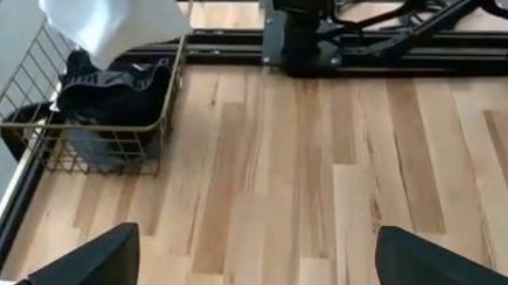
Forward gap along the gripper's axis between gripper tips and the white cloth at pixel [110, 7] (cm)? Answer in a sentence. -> Measured along the approach axis, the fingertips are short of the white cloth by 36.4 centimeters.
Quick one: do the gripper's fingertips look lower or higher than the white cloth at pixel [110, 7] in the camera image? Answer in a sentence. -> In the camera image, the gripper's fingertips appear lower than the white cloth at pixel [110, 7].
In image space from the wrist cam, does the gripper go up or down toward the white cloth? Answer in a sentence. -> In the wrist camera frame, the gripper points at the white cloth by going up.
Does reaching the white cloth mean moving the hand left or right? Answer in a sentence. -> To line up with the white cloth, the gripper must shift left.
